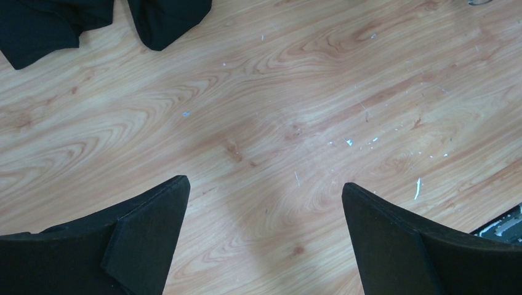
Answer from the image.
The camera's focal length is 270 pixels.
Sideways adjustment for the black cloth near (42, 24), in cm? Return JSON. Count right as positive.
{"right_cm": -24.5}
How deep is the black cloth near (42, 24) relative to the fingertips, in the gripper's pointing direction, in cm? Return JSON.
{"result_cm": 20.1}
